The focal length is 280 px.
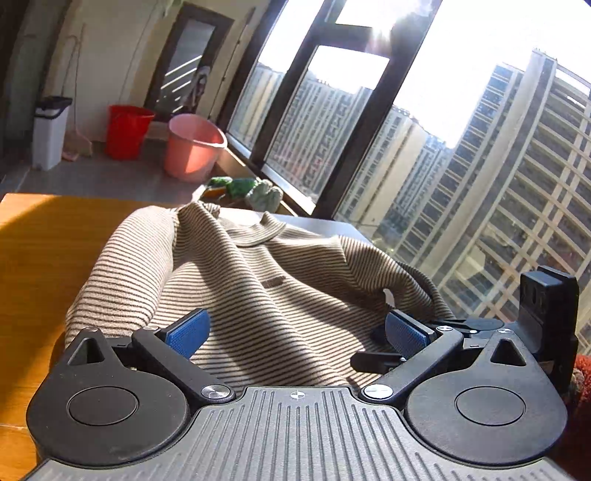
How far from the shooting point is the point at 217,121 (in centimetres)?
211.2

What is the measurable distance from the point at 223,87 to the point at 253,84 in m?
0.27

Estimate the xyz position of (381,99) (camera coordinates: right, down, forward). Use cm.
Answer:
(37.6, -63.5, 105.7)

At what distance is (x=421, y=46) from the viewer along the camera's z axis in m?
0.92

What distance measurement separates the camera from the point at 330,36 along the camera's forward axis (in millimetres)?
1260

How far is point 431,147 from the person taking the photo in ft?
3.18

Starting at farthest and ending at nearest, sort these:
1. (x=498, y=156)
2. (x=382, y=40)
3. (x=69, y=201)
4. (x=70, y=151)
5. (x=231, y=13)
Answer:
(x=231, y=13), (x=70, y=151), (x=382, y=40), (x=498, y=156), (x=69, y=201)

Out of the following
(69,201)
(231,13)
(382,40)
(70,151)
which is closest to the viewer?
(69,201)

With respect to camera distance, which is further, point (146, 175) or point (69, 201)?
point (146, 175)

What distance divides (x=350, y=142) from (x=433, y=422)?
49.24 inches

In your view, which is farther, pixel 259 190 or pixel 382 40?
pixel 259 190

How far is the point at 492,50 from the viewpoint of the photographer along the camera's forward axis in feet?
2.25

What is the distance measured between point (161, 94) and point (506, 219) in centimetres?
228.6

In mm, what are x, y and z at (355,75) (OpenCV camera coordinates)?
(301, -856, 1196)

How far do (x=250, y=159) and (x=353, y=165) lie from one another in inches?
32.14

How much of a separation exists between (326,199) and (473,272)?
2.406ft

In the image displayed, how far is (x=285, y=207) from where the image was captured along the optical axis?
142.5 cm

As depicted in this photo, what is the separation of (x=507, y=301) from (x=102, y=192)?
6.183ft

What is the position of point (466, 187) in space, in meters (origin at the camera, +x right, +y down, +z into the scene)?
(0.639, -0.213, 0.876)

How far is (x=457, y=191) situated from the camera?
2.974 feet

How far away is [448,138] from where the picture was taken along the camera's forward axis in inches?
35.93

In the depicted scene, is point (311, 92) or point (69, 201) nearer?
point (69, 201)

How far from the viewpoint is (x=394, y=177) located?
3.619 ft
